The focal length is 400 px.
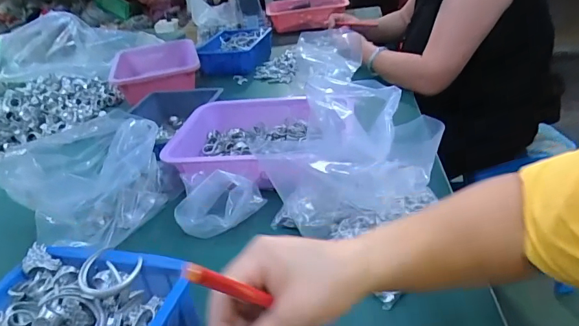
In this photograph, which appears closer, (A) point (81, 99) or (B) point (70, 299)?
(B) point (70, 299)

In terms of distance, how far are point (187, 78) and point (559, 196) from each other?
0.893m

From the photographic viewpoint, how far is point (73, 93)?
107.2 cm

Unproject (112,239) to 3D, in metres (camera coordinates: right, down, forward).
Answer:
(-0.266, 0.115, 0.608)

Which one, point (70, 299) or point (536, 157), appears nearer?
point (70, 299)

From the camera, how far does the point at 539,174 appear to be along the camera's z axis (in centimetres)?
31.4

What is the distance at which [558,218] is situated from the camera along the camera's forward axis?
10.79 inches

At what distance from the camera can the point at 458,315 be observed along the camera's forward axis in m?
0.411

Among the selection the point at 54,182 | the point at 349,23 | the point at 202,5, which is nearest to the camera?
the point at 54,182

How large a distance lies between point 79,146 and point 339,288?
1.920 ft

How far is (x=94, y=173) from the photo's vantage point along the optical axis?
0.703m

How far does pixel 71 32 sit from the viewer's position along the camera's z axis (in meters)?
1.314

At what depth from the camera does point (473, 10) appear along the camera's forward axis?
0.782 metres

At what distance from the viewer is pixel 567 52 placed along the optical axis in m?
2.161

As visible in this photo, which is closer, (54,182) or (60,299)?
(60,299)

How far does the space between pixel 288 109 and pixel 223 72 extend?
494mm

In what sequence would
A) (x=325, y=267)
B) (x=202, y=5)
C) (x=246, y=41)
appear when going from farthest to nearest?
(x=202, y=5) > (x=246, y=41) > (x=325, y=267)

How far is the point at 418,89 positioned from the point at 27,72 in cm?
111.6

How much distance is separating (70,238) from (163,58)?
76.6cm

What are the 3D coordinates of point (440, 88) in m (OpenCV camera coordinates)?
(0.342, -0.169, 0.903)

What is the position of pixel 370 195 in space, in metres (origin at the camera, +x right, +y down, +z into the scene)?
(0.109, 0.043, 0.537)

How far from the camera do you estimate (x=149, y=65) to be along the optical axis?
1.204m

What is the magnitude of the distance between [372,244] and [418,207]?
27.1cm
